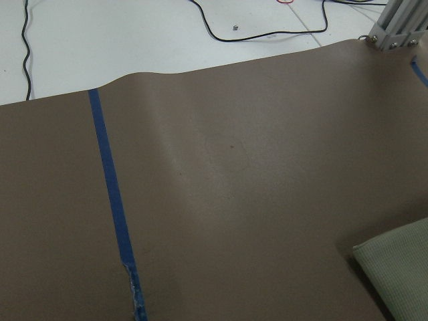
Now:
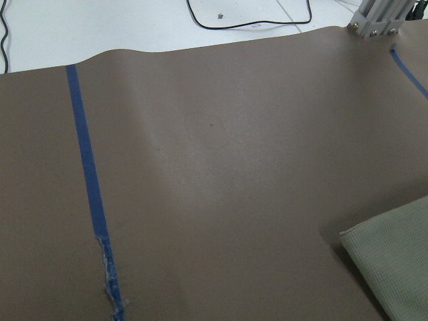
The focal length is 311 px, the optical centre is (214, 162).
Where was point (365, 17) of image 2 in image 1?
[384, 29]
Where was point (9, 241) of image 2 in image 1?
[41, 269]
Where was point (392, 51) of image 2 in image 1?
[413, 63]
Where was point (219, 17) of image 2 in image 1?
[234, 28]
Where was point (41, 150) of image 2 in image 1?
[67, 176]
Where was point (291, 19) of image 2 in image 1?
[307, 28]
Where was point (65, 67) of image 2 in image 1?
[87, 92]
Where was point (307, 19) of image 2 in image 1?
[323, 28]
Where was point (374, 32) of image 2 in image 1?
[394, 44]
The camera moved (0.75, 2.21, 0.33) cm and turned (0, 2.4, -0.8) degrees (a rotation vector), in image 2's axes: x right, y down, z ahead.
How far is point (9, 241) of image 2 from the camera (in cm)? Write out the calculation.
Same point in image 1: (41, 269)
Lens distortion: small
With the camera's turn undone = (41, 269) rotated by (0, -2.4, 0.8) degrees = (22, 269)
Disparity in y = 269 - 241 = 28 px
Pixels from centre = 269 - 162 = 107 px
Depth = (focal length · move down - pixels from centre · move ahead) / disparity = (311 · 2.21 - 107 · 0.33) / 28 = (687.31 - 35.31) / 28 = 652 / 28 = 23.3 cm
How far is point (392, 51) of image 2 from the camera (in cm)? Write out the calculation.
Same point in image 1: (413, 63)
Lens distortion: small
With the camera's turn undone = (413, 63) rotated by (0, -2.4, 0.8) degrees = (396, 68)
Disparity in y = 68 - 51 = 17 px
Pixels from centre = 68 - 162 = -94 px
Depth = (focal length · move down - pixels from centre · move ahead) / disparity = (311 · 2.21 - (-94) · 0.33) / 17 = (687.31 - (-31.02)) / 17 = 718.33 / 17 = 42.3 cm
